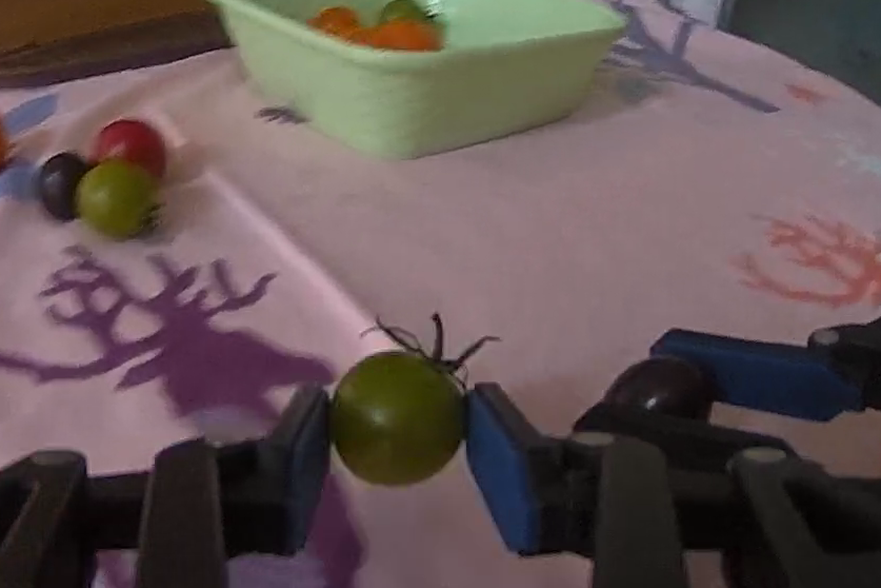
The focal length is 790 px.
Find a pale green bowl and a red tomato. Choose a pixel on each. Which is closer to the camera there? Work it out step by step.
Pale green bowl: at (522, 50), depth ≈ 32.4 cm
Red tomato: at (129, 140), depth ≈ 28.5 cm
Depths: 28.5 < 32.4
Closer to the camera: red tomato
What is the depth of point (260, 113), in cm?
36.9
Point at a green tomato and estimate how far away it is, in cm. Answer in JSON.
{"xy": [118, 193], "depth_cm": 25.6}
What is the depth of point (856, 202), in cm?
35.4
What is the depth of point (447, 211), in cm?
30.6
